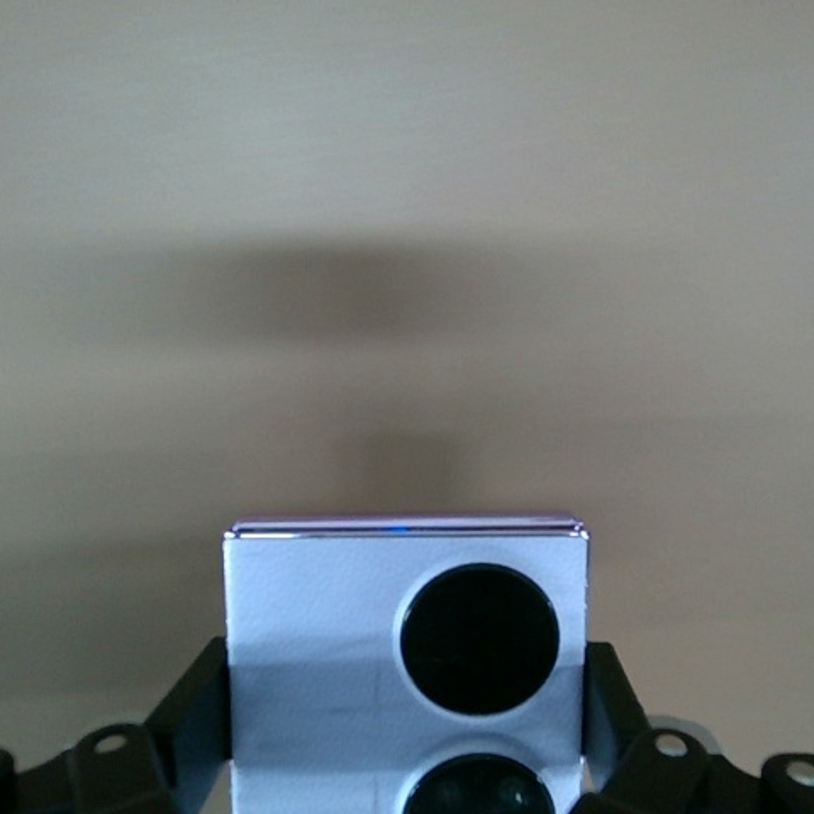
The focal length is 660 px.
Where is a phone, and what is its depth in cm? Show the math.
Location: (407, 648)
Edges: (229, 663), (582, 663)
Span in the image = 582 − 229 = 353 px
Actual span ≈ 7.1 cm
Depth = focal length × actual span / span in the image = 660 × 7.1 / 353 = 13.3 cm
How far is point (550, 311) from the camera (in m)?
0.229
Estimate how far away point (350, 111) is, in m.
0.199
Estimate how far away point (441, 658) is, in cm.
13.0
